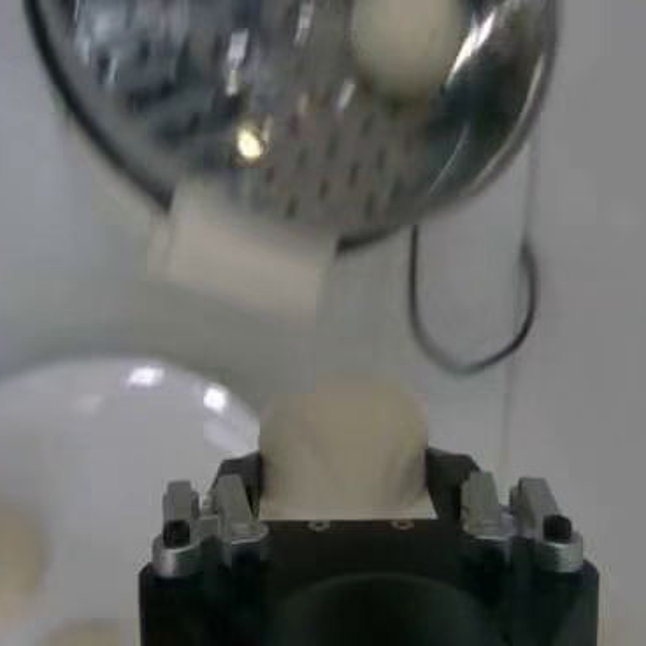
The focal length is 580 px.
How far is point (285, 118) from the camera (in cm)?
35.1
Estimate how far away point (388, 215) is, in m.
0.356
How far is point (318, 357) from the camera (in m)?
0.508
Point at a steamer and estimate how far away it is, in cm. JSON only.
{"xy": [283, 107], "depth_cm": 35.0}
